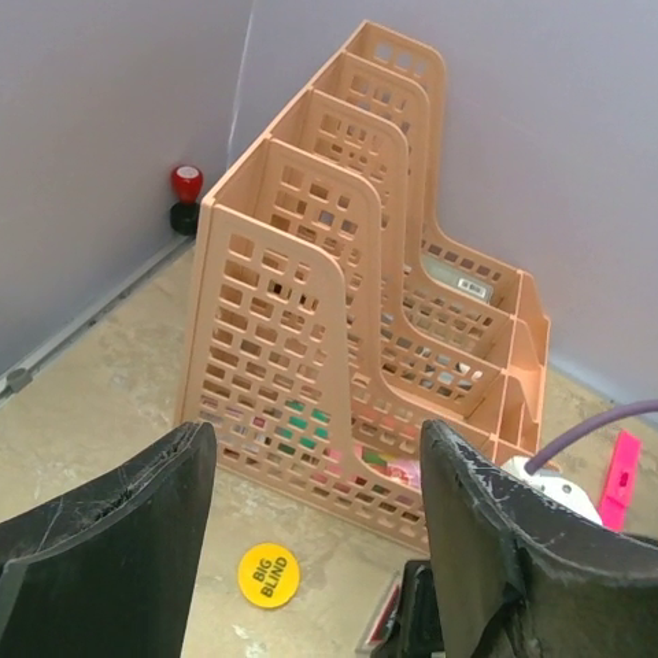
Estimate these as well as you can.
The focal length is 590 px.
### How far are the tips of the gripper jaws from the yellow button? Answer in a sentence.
The yellow button is 363 millimetres away.

